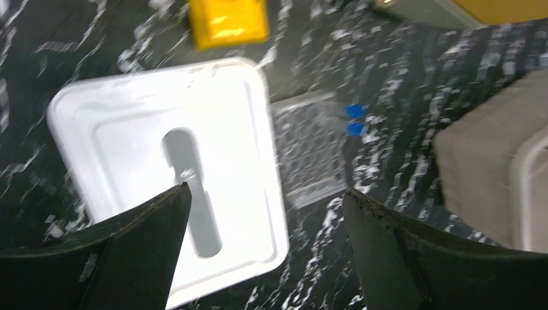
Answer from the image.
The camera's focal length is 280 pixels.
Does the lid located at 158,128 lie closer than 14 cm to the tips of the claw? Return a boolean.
false

